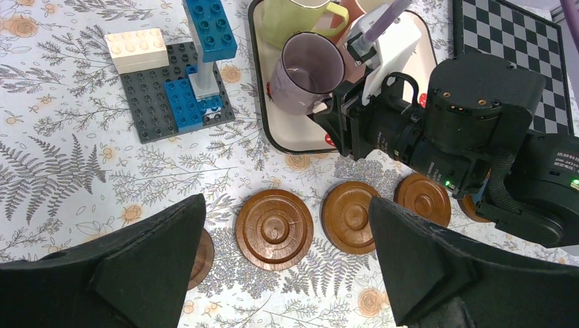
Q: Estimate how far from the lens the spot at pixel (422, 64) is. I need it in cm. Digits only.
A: 56.0
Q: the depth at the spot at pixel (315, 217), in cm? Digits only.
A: 43.3
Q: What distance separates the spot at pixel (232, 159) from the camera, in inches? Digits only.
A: 16.3
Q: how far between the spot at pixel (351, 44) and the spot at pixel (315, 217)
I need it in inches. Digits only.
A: 10.1
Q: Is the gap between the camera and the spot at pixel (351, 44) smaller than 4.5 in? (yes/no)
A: no
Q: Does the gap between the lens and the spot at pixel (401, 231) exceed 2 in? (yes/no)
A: yes
